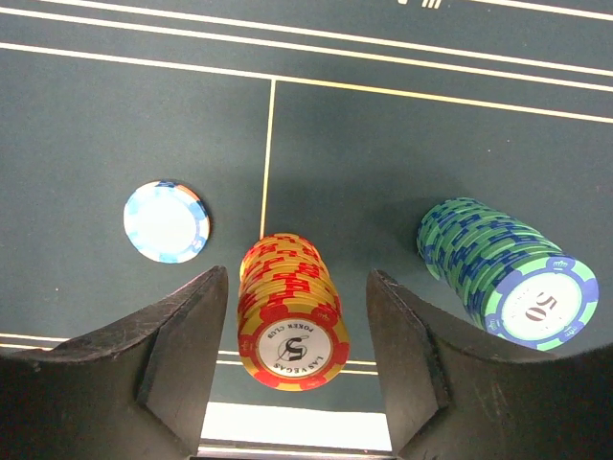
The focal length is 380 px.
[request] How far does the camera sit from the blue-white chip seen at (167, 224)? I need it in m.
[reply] Roughly 0.179 m.
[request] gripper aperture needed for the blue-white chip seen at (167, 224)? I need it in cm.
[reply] Maybe 4.1 cm.
